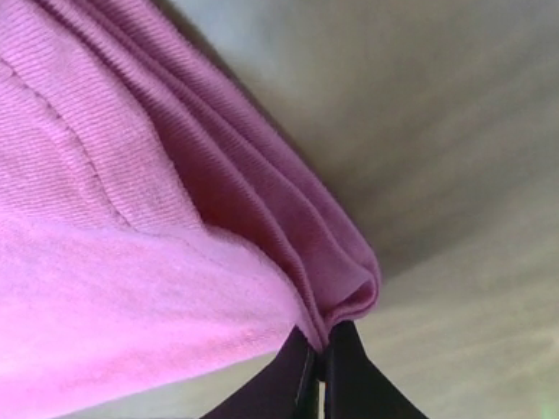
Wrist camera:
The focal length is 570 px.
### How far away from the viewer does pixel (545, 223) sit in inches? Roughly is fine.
5

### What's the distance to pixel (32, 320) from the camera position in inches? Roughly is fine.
6

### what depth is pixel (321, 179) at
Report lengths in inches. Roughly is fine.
4

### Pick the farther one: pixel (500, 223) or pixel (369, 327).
pixel (369, 327)

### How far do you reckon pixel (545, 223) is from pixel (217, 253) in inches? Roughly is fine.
3

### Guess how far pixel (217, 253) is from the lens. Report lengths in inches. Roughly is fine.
5

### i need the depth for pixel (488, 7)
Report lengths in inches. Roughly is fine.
3

